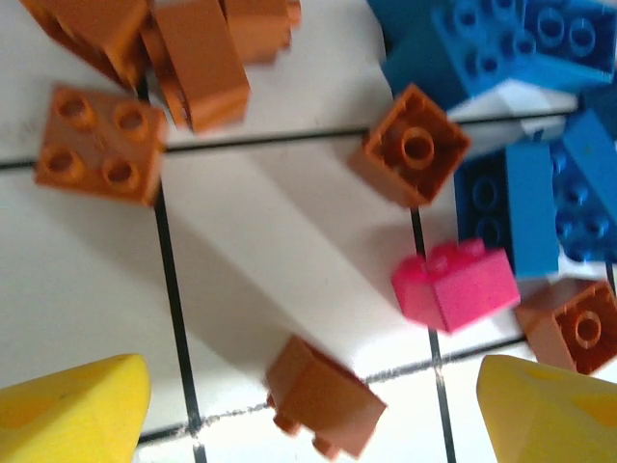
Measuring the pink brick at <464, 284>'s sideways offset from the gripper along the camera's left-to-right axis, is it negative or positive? positive
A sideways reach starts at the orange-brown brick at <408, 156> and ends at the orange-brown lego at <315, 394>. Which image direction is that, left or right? left
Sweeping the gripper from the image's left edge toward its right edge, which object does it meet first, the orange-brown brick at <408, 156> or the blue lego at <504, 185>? the orange-brown brick
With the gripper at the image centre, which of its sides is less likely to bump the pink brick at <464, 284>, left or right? left
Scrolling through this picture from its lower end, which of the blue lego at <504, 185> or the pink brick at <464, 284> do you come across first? the pink brick
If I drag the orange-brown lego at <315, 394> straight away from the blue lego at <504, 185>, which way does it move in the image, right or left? left
